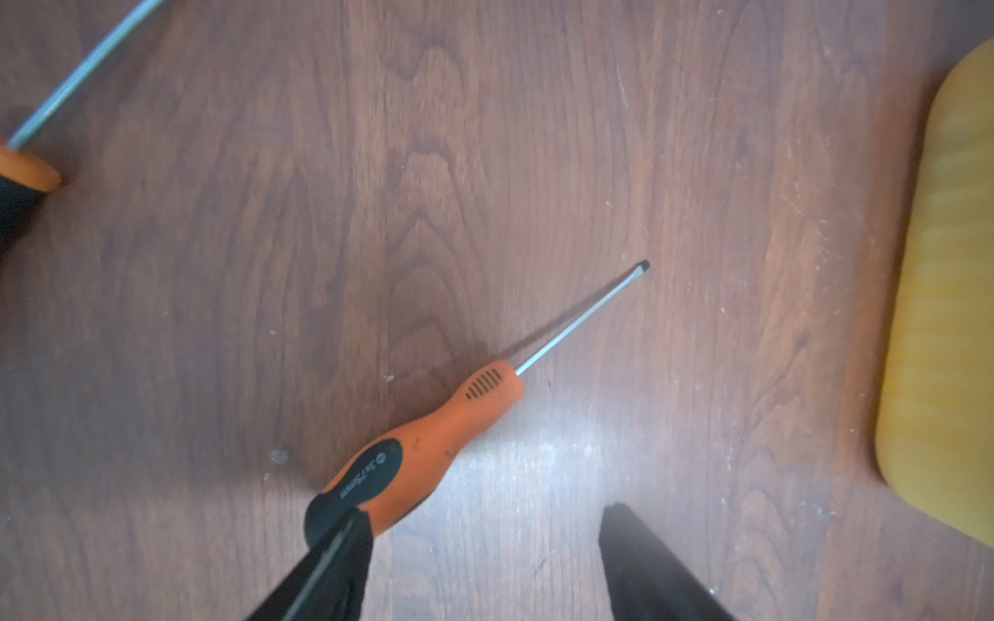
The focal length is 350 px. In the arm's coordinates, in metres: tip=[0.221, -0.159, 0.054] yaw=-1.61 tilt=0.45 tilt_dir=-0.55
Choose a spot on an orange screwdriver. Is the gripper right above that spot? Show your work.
Orange screwdriver: at (388, 479)
Going straight down, the gripper lands at: (463, 446)
Gap right in the image ≈ -0.027 m
Gap up in the image ≈ 0.003 m
Image right, in the arm's axes = (cos(yaw), sin(yaw)) = (cos(-1.61), sin(-1.61)) = (-0.039, -0.999)
Image up, in the arm's axes = (-sin(yaw), cos(yaw)) = (0.999, -0.039)
Move = gap right * image right + gap up * image up = -0.027 * (-0.039, -0.999) + 0.003 * (0.999, -0.039) = (0.004, 0.027) m
New position = tip + move = (0.221, -0.159) + (0.004, 0.027) = (0.225, -0.132) m
Length of the move = sqrt(0.004^2 + 0.027^2) = 0.027 m
Lined up (within 0.02 m)? 0.027 >= 0.02, so no
